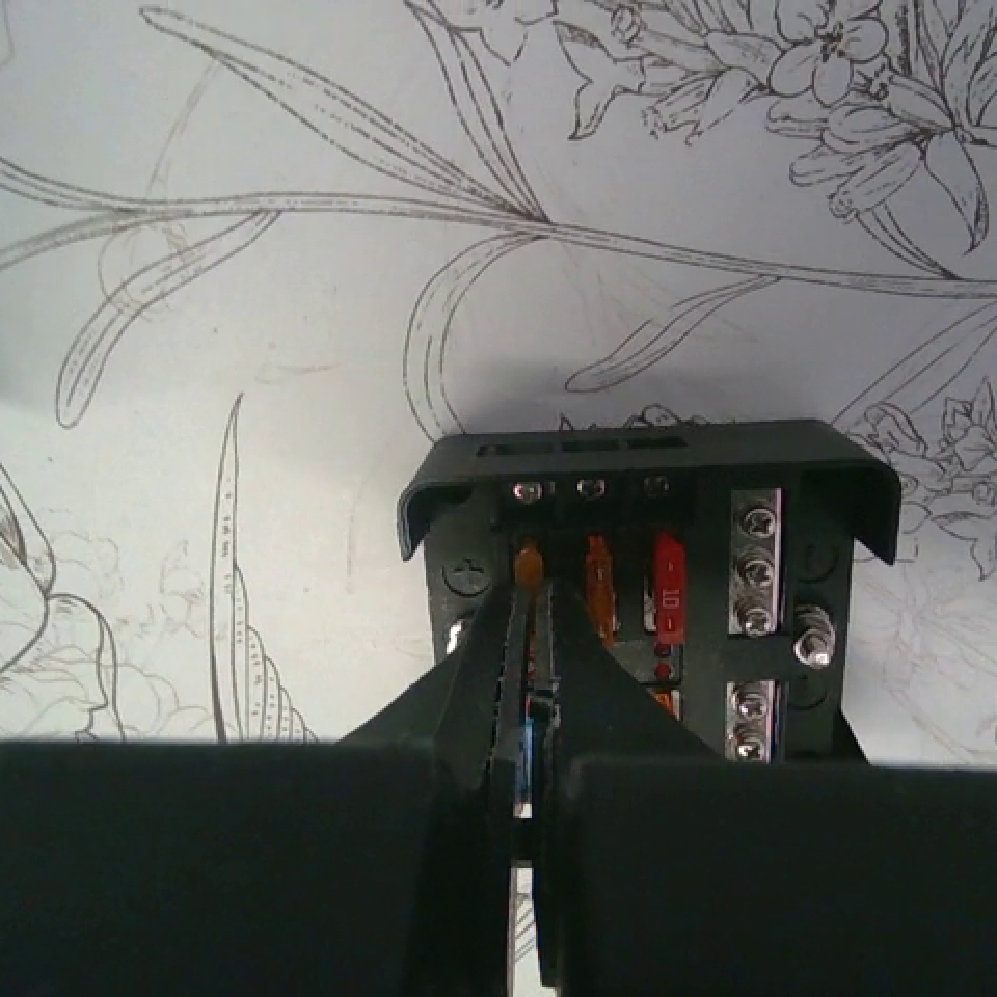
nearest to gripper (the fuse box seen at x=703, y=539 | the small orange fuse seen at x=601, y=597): the small orange fuse
